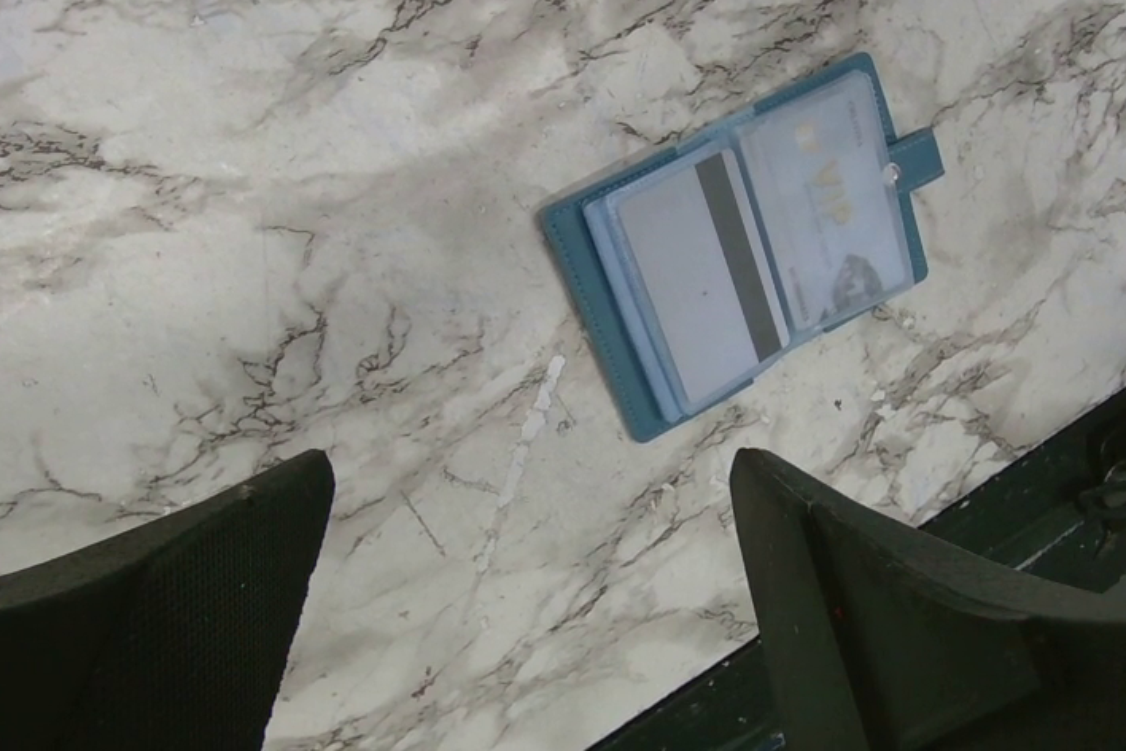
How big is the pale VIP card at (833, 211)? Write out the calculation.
Real size ≈ 9.2 cm
Edge pixels: (800, 99), (862, 309)
Apparent size = √((862 - 800)² + (309 - 99)²) = 219 px
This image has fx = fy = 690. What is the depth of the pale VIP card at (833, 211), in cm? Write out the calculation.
Depth = focal length · real size / apparent size = 690 · 9.2 / 219 = 29.0 cm
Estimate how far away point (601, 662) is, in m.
0.30
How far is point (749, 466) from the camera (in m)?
0.14
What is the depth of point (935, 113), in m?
0.31
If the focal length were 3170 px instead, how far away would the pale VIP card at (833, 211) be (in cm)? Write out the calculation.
Depth = focal length · real size / apparent size = 3170 · 9.2 / 219 = 133.2 cm
